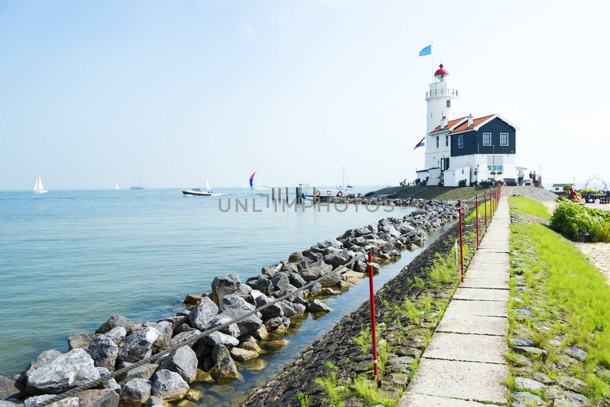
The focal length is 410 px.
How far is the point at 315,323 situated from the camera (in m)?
9.39

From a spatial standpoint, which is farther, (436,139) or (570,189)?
(436,139)

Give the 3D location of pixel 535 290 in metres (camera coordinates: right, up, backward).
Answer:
(4.13, -1.55, -7.24)

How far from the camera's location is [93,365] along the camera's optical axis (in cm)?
655

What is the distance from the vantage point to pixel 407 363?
4.74 meters

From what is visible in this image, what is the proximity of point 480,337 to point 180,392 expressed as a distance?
451 cm

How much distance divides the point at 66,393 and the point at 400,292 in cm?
691

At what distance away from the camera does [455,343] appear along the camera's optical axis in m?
5.17

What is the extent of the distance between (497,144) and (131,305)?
46409 millimetres

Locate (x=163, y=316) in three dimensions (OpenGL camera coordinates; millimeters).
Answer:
(-3724, -2965, -10680)

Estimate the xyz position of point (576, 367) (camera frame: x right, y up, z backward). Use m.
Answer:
(2.98, -1.81, -4.45)

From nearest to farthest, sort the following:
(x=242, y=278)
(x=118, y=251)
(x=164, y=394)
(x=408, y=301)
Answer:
(x=164, y=394) → (x=408, y=301) → (x=242, y=278) → (x=118, y=251)

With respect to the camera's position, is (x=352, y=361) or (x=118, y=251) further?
(x=118, y=251)

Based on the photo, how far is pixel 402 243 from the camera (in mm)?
19094

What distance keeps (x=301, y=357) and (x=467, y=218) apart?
17.0 m

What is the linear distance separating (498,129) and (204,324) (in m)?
47.6

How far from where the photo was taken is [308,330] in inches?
353

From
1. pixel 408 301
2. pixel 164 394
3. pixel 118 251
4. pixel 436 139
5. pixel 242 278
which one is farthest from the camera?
pixel 436 139

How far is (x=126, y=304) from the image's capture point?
1195 cm

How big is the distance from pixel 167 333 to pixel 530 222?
15223mm

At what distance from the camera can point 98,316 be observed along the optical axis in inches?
432

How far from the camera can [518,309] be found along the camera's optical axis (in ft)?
20.6

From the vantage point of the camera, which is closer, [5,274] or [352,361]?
[352,361]
